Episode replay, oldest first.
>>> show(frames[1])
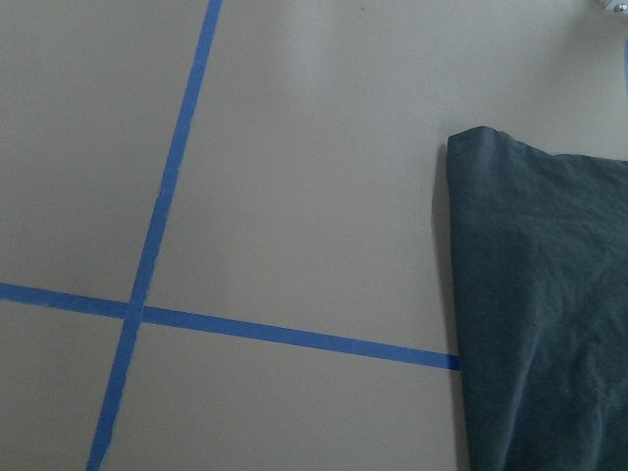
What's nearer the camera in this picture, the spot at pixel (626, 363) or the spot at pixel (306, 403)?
spot at pixel (306, 403)
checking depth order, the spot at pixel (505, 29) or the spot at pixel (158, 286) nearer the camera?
spot at pixel (158, 286)
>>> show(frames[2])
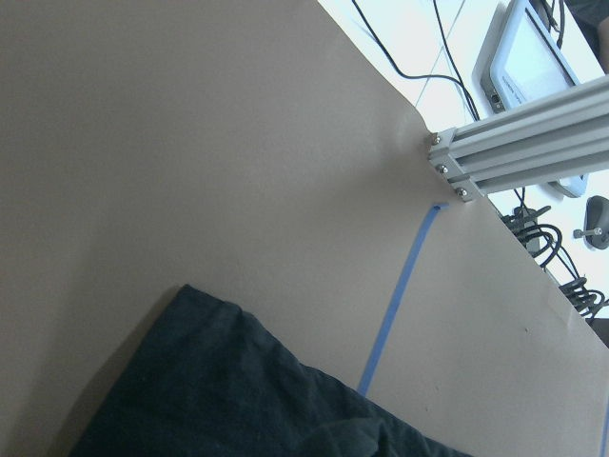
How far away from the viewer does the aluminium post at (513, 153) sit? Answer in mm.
350
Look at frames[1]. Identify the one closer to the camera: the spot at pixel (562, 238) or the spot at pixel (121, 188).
spot at pixel (121, 188)
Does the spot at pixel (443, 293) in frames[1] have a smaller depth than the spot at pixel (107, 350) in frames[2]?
No.
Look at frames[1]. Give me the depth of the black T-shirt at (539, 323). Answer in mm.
327
